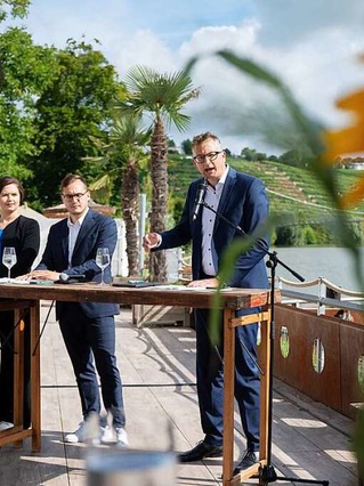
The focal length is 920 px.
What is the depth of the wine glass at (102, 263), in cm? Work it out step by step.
Edge pixels: (102, 247), (102, 284)
Actual span ~ 17.4 cm
Span in the image = 284 - 247 = 37 px
Distance from the camera = focal length * actual span / span in the image = 920 * 17.4 / 37 = 432.6 cm
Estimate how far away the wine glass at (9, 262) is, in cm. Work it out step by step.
Edge pixels: (9, 246), (9, 278)
Actual span ~ 15.1 cm
Span in the image = 278 - 246 = 32 px
Distance from the camera = focal length * actual span / span in the image = 920 * 15.1 / 32 = 434.1 cm
